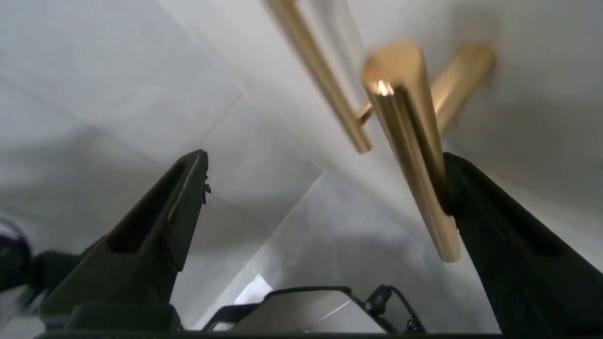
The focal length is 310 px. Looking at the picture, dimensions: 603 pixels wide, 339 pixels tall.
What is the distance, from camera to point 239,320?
0.69 metres

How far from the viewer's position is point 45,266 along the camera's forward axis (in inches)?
17.40

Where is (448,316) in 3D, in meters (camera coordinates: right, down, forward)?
(0.298, 0.299, 0.630)

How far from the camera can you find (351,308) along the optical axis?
1.787ft

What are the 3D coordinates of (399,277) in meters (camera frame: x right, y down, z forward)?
(0.224, 0.246, 0.711)

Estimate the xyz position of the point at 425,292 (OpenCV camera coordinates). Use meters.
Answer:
(0.267, 0.265, 0.671)

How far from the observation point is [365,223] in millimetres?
821

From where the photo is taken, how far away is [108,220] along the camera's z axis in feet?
2.30

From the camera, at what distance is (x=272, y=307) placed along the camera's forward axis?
25.28 inches

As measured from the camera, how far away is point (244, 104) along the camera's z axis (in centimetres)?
75.0

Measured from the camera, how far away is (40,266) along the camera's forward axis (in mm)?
438

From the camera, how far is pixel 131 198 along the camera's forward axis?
0.71m
